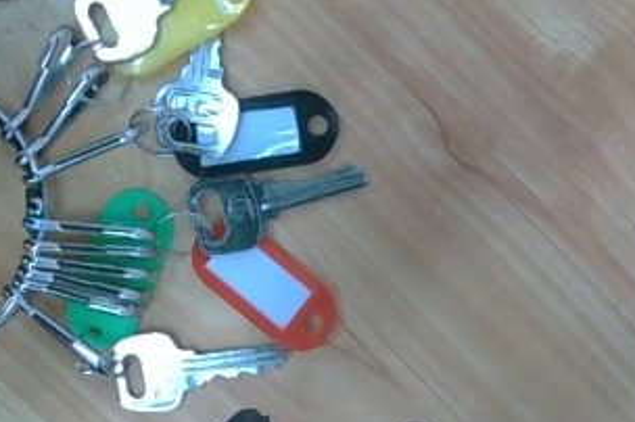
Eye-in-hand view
Input: Along its longest axis, how long is the red tag (cm)? No need to be exact.
Output: Roughly 4 cm.
Input: what depth is the red tag at
Report lengths in cm. No need to be exact.
Output: 27 cm, roughly.
Input: I'm about to grab the red tag. How wide is it (cm)? No need to be exact.
Output: Approximately 2 cm.
